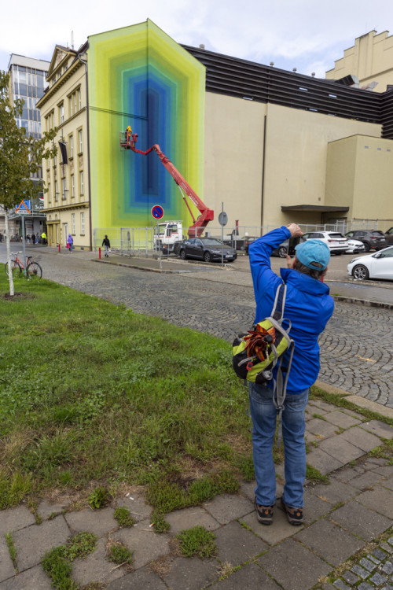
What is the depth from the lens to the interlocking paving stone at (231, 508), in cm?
260.0
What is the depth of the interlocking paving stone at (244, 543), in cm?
228.1
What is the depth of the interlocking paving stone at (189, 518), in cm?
247.5
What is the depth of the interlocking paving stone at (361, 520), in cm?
249.4
